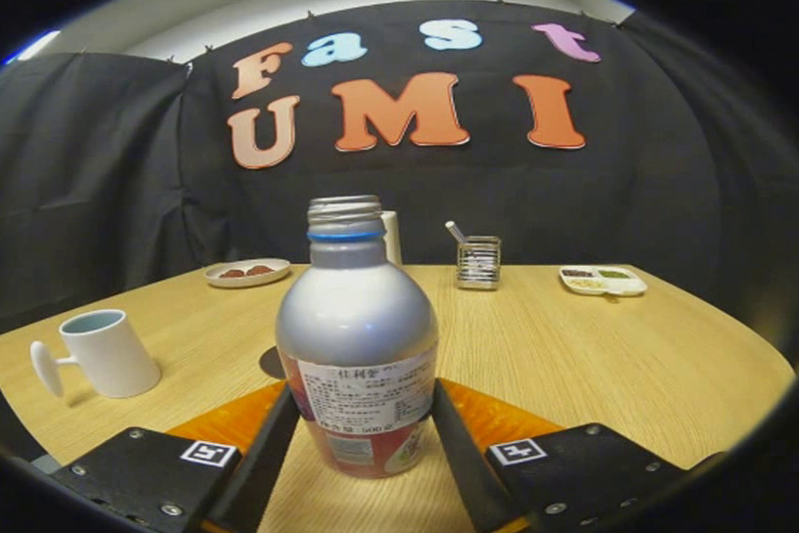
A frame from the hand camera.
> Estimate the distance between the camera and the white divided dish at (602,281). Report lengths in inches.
Around 17.9 inches.
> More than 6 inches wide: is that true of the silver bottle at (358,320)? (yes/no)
No.
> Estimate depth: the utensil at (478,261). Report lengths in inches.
Around 20.9 inches.
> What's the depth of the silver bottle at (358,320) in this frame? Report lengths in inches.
Around 4.1 inches.
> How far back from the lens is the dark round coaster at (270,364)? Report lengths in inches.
Around 13.1 inches.
